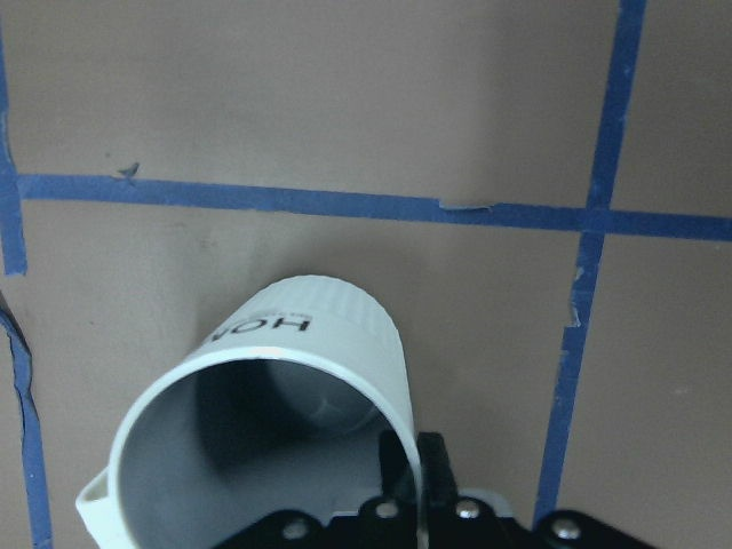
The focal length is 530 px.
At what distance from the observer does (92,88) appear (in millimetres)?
204

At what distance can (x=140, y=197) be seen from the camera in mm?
215

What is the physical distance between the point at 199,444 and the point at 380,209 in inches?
4.36

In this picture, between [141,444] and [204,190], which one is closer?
[141,444]

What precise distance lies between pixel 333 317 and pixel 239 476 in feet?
0.247

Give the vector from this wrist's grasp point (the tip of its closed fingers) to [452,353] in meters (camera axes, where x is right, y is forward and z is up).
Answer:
(0.024, 0.070, 0.024)

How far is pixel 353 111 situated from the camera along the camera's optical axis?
206 mm

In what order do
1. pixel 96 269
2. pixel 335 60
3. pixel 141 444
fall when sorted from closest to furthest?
1. pixel 141 444
2. pixel 335 60
3. pixel 96 269

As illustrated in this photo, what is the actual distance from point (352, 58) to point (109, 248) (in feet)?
0.411

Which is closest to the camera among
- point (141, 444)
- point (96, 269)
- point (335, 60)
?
point (141, 444)

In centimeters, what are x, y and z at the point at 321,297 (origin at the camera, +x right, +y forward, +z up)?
(-1.6, 18.3, -0.7)

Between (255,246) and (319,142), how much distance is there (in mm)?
50

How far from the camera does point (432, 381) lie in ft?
0.767

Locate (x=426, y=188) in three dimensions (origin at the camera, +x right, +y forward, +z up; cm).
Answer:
(2.3, 21.3, 3.6)

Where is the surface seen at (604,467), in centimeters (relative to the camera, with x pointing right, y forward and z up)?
(10.8, 24.4, -8.8)

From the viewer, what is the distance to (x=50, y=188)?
0.214 meters

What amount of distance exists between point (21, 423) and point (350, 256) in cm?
17.0

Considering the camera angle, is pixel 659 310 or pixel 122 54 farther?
pixel 659 310

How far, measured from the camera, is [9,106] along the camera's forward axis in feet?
0.676

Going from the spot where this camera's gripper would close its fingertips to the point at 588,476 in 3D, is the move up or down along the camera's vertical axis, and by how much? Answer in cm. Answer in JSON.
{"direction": "down", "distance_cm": 3.5}

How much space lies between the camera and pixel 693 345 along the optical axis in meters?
0.229

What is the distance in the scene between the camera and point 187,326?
0.228 metres

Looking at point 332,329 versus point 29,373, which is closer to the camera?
point 332,329

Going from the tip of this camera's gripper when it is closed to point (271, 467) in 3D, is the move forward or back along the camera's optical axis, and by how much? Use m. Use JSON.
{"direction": "forward", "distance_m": 0.046}

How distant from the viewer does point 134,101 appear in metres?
0.205

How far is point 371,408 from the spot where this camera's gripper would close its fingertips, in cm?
7.1

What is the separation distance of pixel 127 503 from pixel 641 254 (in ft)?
0.674
